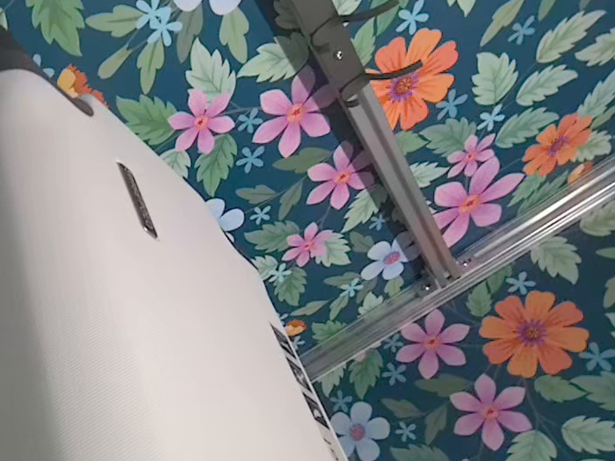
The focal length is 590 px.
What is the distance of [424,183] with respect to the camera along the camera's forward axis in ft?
2.851

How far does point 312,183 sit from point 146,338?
562mm

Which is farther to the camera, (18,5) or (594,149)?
(594,149)

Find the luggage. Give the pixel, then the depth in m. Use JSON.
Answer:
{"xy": [70, 402], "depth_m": 0.188}

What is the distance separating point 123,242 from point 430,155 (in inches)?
24.31

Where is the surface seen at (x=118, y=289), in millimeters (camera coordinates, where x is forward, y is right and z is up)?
(236, -78, -22)

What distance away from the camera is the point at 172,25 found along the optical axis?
0.574m

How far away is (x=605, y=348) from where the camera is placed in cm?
88.9

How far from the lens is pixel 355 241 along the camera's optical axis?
2.914 feet

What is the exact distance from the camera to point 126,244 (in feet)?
0.891

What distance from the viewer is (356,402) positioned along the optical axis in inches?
37.78

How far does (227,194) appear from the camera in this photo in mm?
729

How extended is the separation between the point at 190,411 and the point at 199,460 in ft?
0.070

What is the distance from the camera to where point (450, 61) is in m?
0.756

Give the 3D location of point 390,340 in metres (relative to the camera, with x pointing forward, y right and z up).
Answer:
(0.990, 0.115, -0.162)

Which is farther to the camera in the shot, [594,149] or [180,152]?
[594,149]

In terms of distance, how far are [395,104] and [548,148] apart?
10.61 inches
